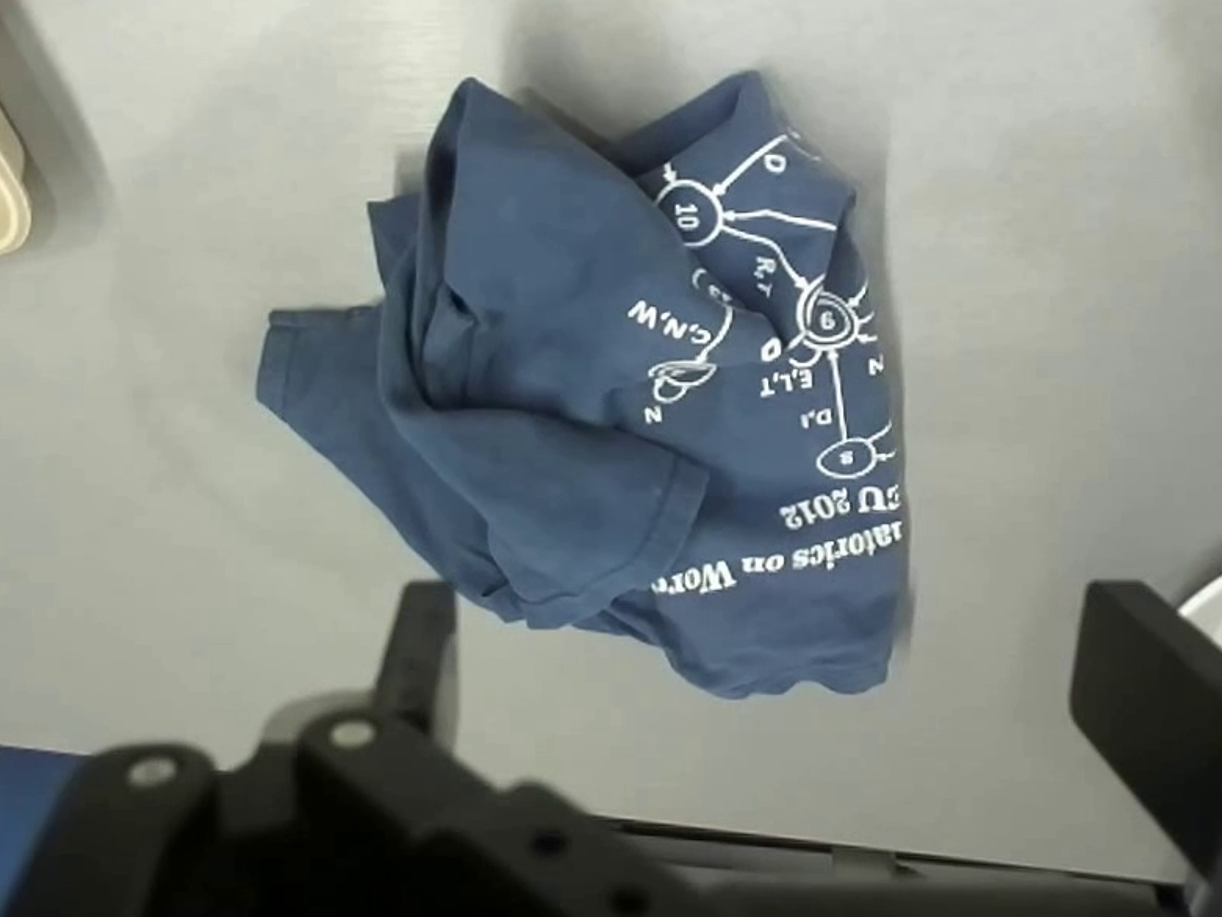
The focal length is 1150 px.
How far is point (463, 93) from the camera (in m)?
0.42
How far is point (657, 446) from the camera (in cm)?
49.7
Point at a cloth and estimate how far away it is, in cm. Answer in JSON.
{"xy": [593, 404], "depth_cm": 47.7}
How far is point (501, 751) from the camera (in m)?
0.76
